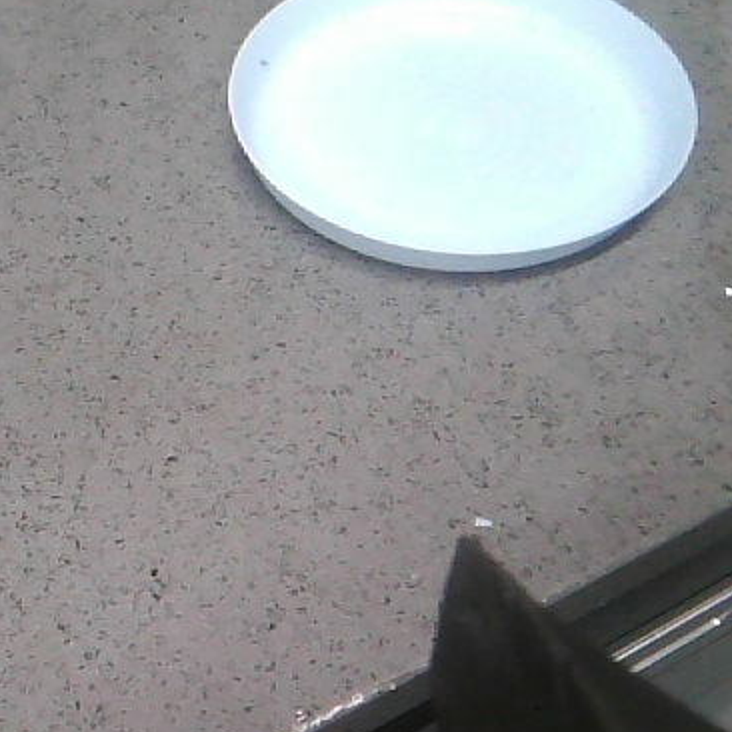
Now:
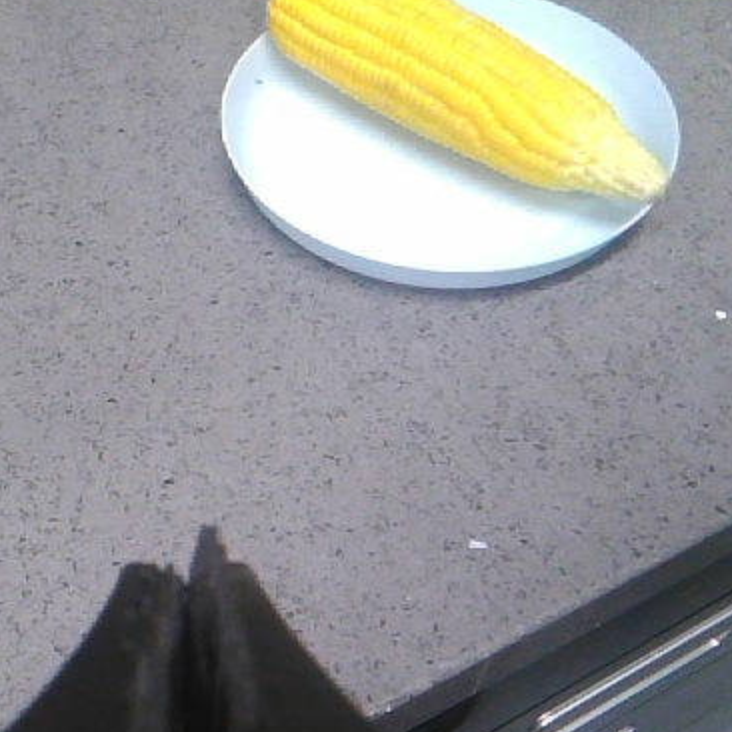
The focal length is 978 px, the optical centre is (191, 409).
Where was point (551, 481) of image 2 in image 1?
[557, 458]
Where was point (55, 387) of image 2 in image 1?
[56, 363]
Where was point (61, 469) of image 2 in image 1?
[63, 446]
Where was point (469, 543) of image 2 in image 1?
[474, 520]
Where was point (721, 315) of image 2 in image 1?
[730, 291]
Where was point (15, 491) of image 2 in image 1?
[16, 468]
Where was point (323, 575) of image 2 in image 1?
[327, 552]
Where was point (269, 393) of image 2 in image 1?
[272, 370]
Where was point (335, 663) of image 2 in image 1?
[338, 640]
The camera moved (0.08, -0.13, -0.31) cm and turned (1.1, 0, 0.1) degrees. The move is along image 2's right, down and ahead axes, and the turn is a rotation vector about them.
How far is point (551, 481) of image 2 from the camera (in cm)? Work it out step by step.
Same point in image 1: (557, 458)
Lens distortion: small
Without the rotation = (557, 458) rotated by (-1.1, 0, -0.1) degrees = (558, 476)
Parallax in x = 558 − 551 = 7 px, too small to triangulate
Estimated depth ≈ 32.3 cm
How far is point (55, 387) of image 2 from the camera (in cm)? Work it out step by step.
Same point in image 1: (56, 363)
Lens distortion: small
Without the rotation = (56, 363) rotated by (-1.1, 0, -0.1) degrees = (56, 382)
Parallax in y = 382 − 387 = -5 px, too small to triangulate
Estimated depth ≈ 35.5 cm
